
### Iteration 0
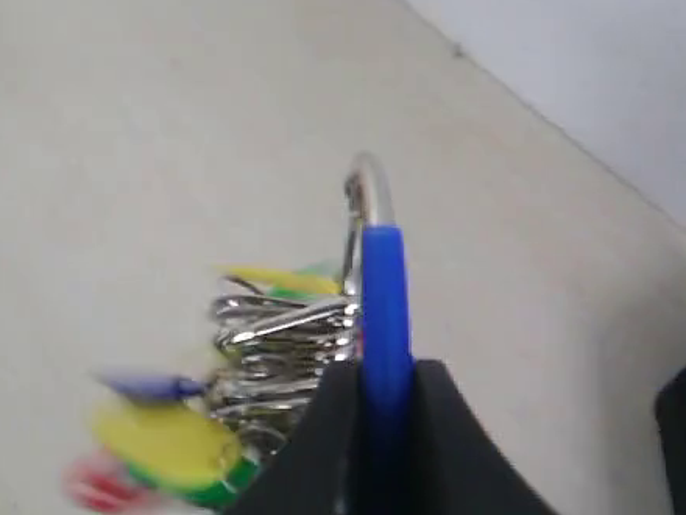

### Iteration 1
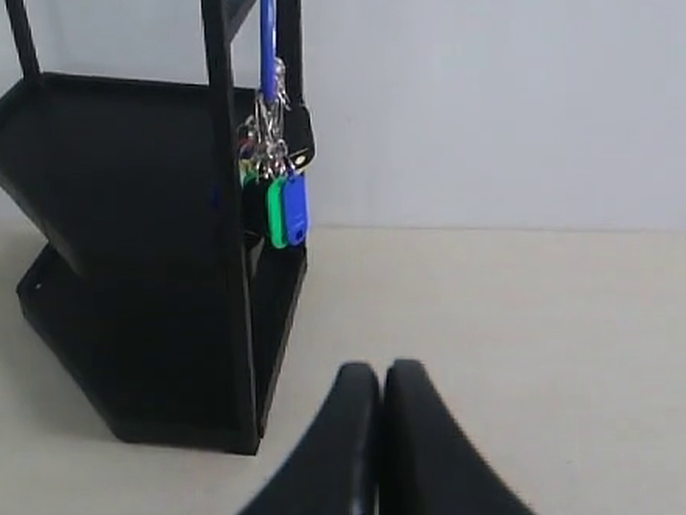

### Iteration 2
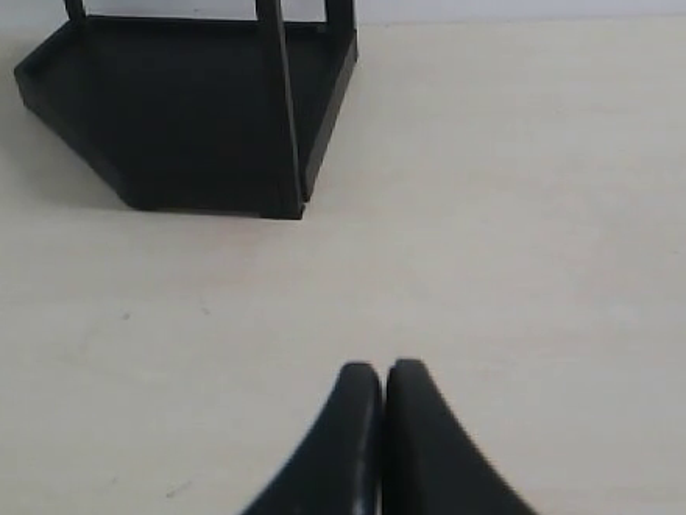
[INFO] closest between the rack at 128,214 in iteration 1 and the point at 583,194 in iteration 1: rack at 128,214 in iteration 1
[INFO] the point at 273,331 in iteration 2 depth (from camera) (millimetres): 379
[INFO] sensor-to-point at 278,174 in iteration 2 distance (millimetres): 439
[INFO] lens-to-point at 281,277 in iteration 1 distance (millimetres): 705
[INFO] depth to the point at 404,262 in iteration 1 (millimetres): 754
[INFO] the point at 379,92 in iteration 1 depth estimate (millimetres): 696
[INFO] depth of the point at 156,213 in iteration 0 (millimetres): 492
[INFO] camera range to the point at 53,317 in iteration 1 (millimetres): 674
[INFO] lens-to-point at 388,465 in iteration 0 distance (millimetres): 105
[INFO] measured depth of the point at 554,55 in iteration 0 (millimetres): 552
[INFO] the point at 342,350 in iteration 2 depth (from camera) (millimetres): 366
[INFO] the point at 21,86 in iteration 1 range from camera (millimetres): 638
